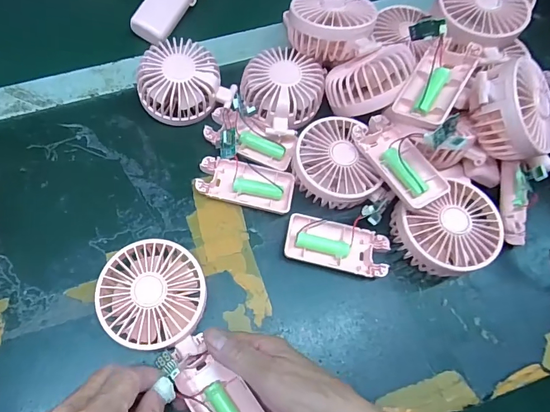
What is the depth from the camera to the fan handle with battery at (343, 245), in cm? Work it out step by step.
Edges: (284, 240), (389, 266)
True size across the view ≈ 10.1 cm
Apparent size = sqrt((389 - 284)^2 + (266 - 240)^2) = 108 px
Focal length ≈ 400 px
Depth = focal length * true size / apparent size = 400 * 10.1 / 108 = 37.4 cm
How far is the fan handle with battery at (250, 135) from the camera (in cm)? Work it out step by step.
Edges: (204, 126), (291, 158)
True size across the view ≈ 9.6 cm
Apparent size = sqrt((291 - 204)^2 + (158 - 126)^2) = 93 px
Depth = focal length * true size / apparent size = 400 * 9.6 / 93 = 41.3 cm
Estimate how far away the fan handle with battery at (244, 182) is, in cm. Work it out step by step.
Edges: (194, 179), (291, 202)
True size across the view ≈ 9.9 cm
Apparent size = sqrt((291 - 194)^2 + (202 - 179)^2) = 100 px
Depth = focal length * true size / apparent size = 400 * 9.9 / 100 = 39.6 cm
